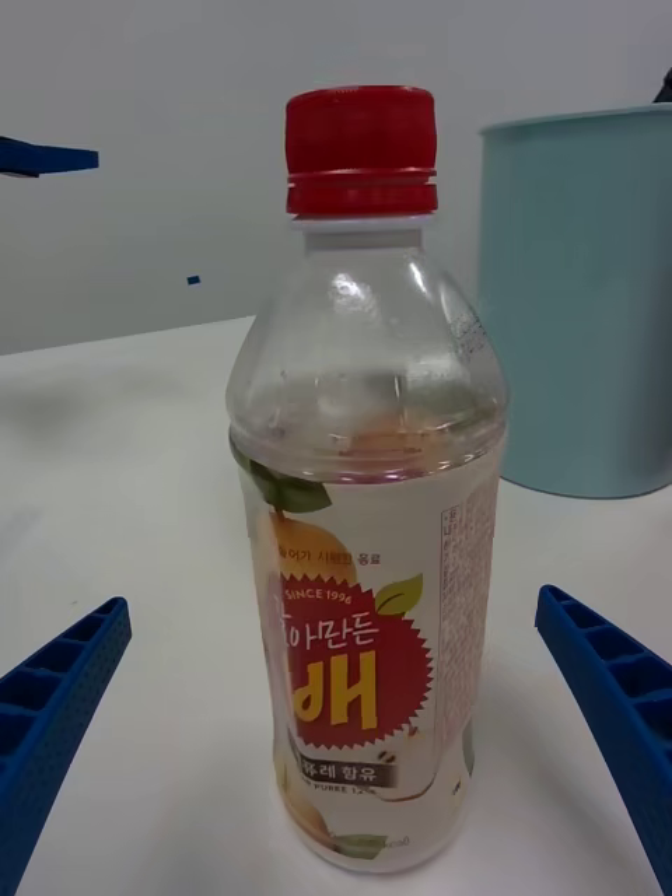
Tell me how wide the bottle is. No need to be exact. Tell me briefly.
0.06 metres or so.
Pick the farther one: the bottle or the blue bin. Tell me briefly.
The farther one is the blue bin.
